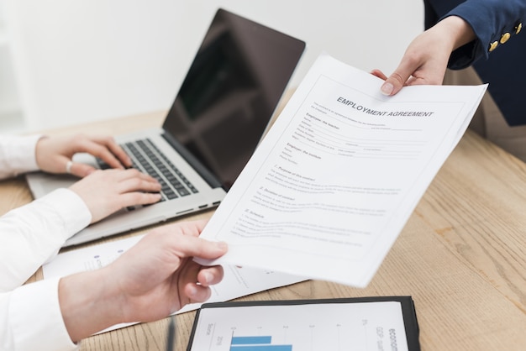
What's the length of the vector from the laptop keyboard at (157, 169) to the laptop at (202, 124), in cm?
That's roughly 9.8 cm.
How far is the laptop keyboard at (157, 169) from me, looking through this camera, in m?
It's about 1.337 m away.
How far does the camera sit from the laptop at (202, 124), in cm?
It's roughly 137.6 cm from the lens.
